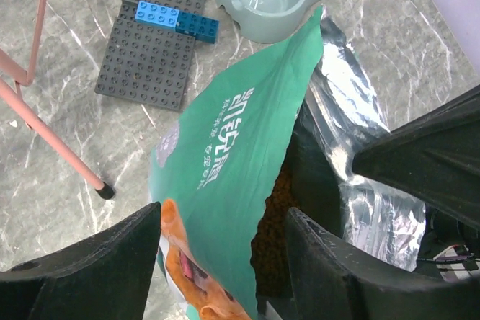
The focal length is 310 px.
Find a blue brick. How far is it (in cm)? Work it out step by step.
Position in the image: (197, 25)
Edge pixels: (177, 21), (216, 32)
Size in pixels = √((216 - 177)² + (32 - 21)²) = 41 px
Real size ≈ 6.3 cm
Distance from the camera = focal length × real size / size in pixels = 310 × 6.3 / 41 = 47.6 cm
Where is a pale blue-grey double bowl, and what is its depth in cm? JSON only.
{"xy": [269, 18], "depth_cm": 49.6}
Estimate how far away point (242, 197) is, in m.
0.135
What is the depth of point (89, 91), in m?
0.483
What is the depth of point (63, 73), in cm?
48.0
